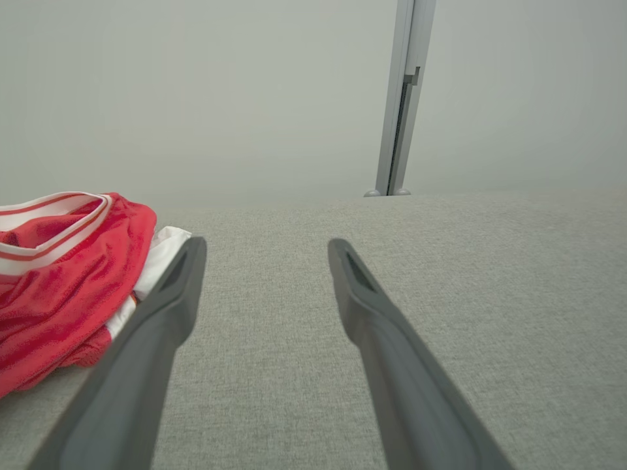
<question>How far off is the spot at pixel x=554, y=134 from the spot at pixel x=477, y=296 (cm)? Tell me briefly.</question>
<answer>approx 69.3cm</answer>
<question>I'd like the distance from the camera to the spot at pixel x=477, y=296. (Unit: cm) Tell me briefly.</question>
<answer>Roughly 27.6cm.</answer>
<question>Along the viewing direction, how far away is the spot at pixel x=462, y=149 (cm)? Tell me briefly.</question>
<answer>It's 76.2cm away.</answer>
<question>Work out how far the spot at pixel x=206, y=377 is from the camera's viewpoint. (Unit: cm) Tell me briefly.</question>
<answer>Its depth is about 20.6cm.</answer>
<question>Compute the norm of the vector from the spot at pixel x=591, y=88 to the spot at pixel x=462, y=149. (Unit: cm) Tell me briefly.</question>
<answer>Roughly 28.6cm.</answer>
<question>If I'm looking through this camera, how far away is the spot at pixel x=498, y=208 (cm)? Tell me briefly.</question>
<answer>I'd estimate 42.0cm.</answer>
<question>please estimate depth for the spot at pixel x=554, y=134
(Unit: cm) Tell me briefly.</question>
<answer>76.2cm or so.</answer>
